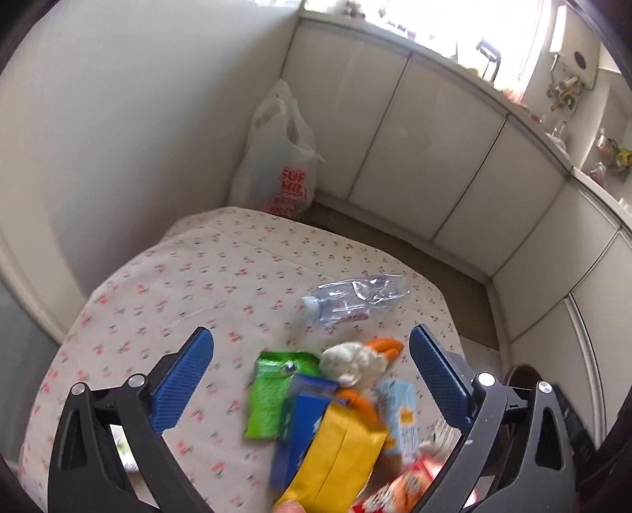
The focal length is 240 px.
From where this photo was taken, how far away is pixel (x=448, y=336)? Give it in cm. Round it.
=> 38 cm
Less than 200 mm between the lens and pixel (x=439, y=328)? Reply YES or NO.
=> NO
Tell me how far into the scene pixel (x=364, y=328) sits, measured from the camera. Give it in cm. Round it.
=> 35 cm
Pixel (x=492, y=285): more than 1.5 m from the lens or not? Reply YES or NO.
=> NO
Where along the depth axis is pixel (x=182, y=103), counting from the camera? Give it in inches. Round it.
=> 15 in
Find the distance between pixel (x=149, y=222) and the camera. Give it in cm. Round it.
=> 47 cm
